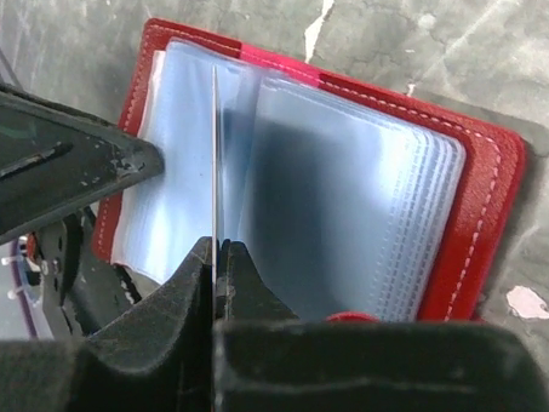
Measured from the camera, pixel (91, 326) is 0.32 m away.
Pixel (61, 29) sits 0.32 m from the camera.
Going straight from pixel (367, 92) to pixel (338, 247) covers 0.04 m.
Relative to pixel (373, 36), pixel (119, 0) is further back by 0.11 m.
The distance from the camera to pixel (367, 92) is 0.13 m.
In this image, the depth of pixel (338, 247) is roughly 0.14 m.
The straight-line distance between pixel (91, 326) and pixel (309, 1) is 0.25 m.
